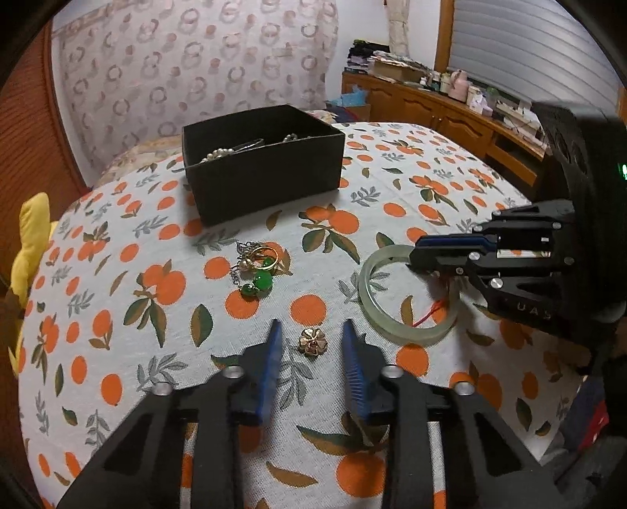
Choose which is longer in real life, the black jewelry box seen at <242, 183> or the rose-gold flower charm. The black jewelry box
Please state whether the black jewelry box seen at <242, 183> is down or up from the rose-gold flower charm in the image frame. Up
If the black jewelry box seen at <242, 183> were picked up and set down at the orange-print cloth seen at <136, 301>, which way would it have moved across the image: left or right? Left
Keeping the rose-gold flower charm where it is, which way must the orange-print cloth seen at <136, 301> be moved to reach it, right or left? Right
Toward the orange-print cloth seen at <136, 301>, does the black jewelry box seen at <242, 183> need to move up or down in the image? Down
